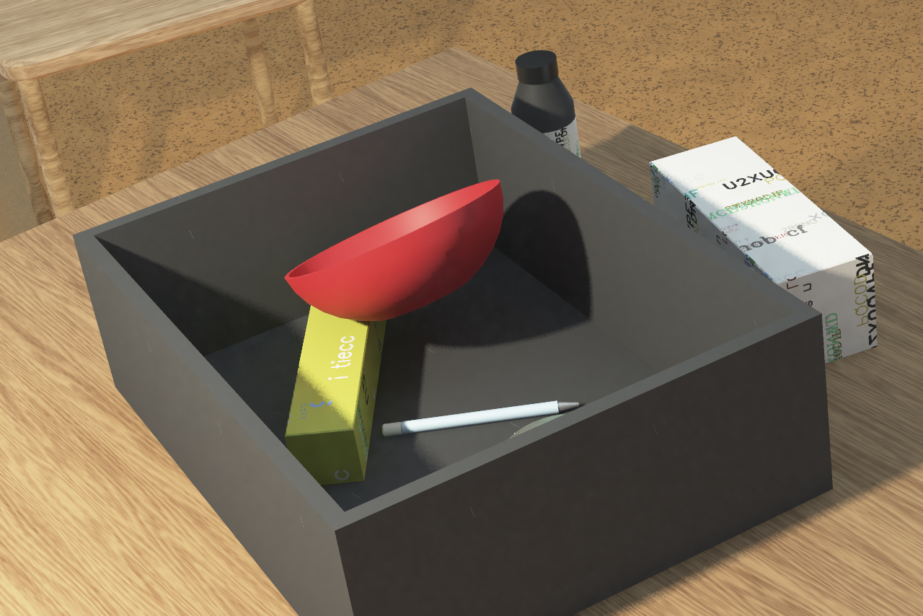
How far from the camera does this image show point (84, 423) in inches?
53.00

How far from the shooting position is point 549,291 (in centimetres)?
139.5

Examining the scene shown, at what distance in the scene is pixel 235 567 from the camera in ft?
3.899

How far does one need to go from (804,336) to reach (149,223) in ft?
1.497

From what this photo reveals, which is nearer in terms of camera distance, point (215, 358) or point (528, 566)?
point (528, 566)

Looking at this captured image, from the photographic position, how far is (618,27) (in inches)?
139.07

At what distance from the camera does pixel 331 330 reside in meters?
1.315

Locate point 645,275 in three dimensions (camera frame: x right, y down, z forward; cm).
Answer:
(11.4, -2.0, 125.7)

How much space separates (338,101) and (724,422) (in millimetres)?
709

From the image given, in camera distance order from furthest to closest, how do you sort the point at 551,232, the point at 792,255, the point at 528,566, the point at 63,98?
1. the point at 63,98
2. the point at 551,232
3. the point at 792,255
4. the point at 528,566

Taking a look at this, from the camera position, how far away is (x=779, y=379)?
1.109 m

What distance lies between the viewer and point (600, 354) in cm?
131.8

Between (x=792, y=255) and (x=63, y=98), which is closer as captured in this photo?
(x=792, y=255)

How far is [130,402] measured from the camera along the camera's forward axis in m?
1.349

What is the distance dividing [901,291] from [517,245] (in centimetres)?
26.7

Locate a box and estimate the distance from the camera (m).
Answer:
[774,235], 1.286 m

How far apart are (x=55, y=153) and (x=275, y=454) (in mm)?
1677

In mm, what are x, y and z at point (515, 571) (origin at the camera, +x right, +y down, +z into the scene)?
(29, 140, 1072)
